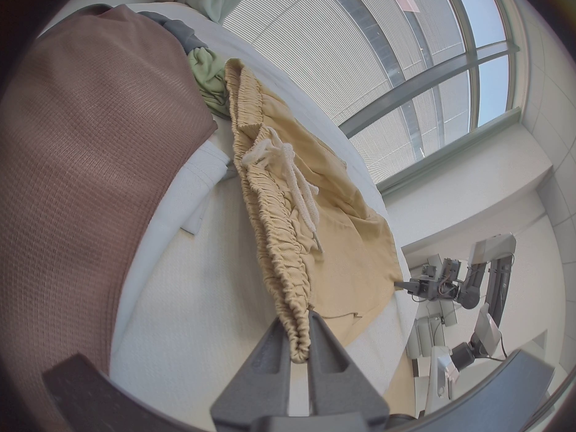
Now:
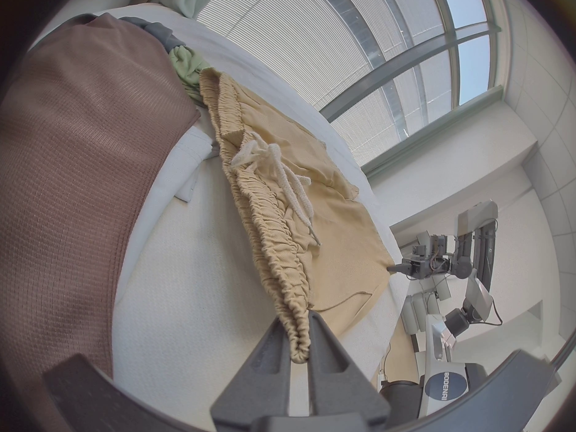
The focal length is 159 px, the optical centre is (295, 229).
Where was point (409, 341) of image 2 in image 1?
[409, 366]
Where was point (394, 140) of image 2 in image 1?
[410, 159]
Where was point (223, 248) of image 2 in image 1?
[233, 291]
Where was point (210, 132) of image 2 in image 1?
[227, 147]
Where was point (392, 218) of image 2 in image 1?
[404, 240]
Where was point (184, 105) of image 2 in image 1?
[199, 115]
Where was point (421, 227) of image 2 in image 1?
[433, 250]
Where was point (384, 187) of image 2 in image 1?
[398, 206]
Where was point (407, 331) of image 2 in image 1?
[408, 355]
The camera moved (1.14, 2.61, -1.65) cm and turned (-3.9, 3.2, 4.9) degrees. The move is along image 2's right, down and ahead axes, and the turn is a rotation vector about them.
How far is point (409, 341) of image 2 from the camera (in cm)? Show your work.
In image 1: (409, 366)
Lens distortion: too large to triangulate
Depth ≈ 183.6 cm
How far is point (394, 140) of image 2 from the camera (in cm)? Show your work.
In image 1: (410, 159)
Lens distortion: too large to triangulate
Depth ≈ 169.2 cm
